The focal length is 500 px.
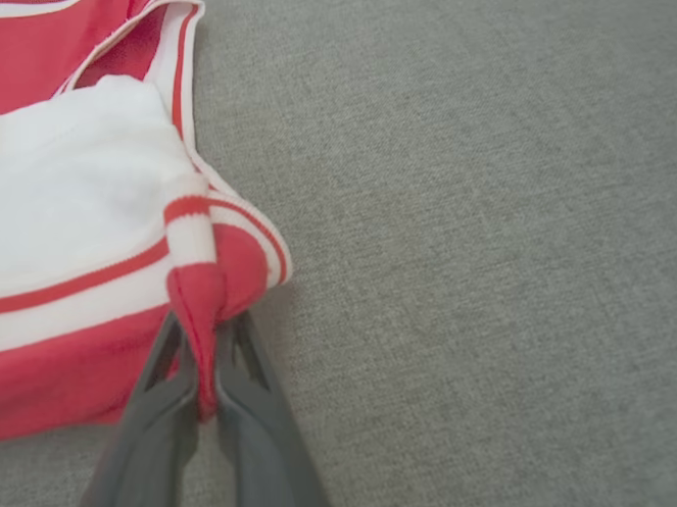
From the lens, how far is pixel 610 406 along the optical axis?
13.2 centimetres

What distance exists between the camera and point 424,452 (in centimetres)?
12.5

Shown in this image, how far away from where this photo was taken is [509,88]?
191 millimetres

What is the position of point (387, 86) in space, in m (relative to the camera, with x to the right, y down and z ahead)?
(0.016, -0.060, 0.193)

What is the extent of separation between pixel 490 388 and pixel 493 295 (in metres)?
0.03

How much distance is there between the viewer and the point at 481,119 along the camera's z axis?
7.14 inches

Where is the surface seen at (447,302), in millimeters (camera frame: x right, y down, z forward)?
(29, 14, 145)

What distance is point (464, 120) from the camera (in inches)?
7.15

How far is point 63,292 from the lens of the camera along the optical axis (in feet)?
0.42

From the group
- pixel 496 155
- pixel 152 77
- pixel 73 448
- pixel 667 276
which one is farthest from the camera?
pixel 152 77

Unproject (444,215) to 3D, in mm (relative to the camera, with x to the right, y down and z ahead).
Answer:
(30, -11, 160)

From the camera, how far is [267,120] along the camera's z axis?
0.606ft

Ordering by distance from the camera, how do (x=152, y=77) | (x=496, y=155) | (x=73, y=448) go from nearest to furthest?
1. (x=73, y=448)
2. (x=496, y=155)
3. (x=152, y=77)

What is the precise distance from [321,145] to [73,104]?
0.10 m

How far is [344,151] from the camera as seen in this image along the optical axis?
6.89 inches

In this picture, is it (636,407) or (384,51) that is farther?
(384,51)

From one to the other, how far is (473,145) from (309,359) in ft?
0.29

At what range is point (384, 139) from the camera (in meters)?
0.18

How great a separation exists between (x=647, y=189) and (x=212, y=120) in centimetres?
13.9

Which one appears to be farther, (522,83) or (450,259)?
(522,83)

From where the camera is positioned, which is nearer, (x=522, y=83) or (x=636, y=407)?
(x=636, y=407)

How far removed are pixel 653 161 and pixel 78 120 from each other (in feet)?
0.62

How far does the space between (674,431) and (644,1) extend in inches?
6.59
